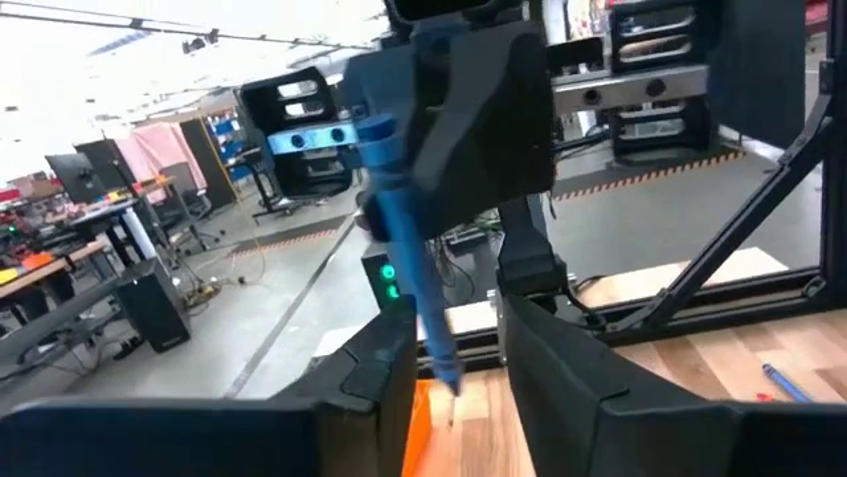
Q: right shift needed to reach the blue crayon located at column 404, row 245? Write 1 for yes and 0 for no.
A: 0
